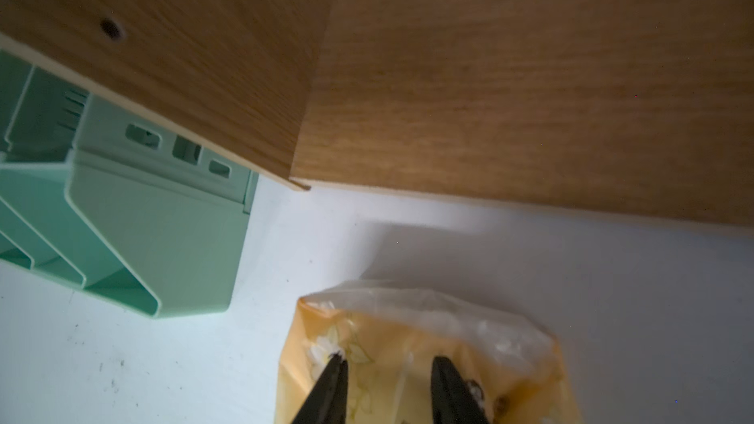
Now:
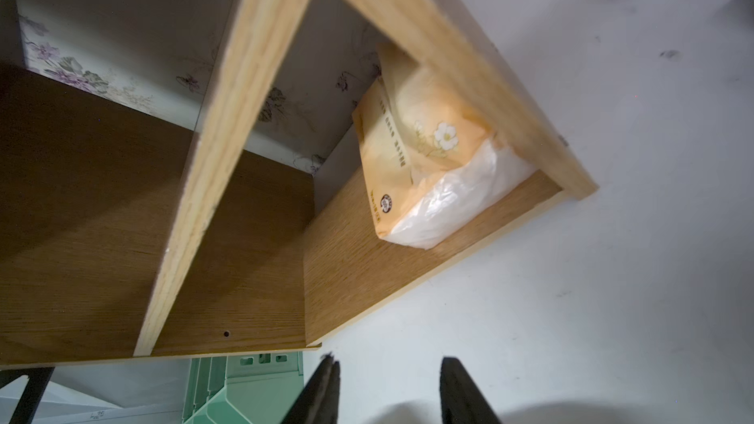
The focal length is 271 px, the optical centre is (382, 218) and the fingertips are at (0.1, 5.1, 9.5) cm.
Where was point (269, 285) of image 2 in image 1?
[262, 2]
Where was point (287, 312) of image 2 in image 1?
[276, 92]
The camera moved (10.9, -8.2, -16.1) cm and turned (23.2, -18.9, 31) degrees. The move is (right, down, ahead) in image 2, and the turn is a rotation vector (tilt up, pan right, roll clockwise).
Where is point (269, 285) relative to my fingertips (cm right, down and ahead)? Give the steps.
Same point in image 1: (262, 2)
Lens distortion: small, but non-square pixels can throw off triangulation
Estimated depth ≈ 31.6 cm
Right of the camera ≈ -13.1 cm
Down from the camera ≈ 7.2 cm
Offset = (right, down, depth) − fingertips = (-13.1, 7.2, 31.6) − (0.1, 5.1, 9.5) = (-13.2, 2.1, 22.1) cm
Between the fingers? no
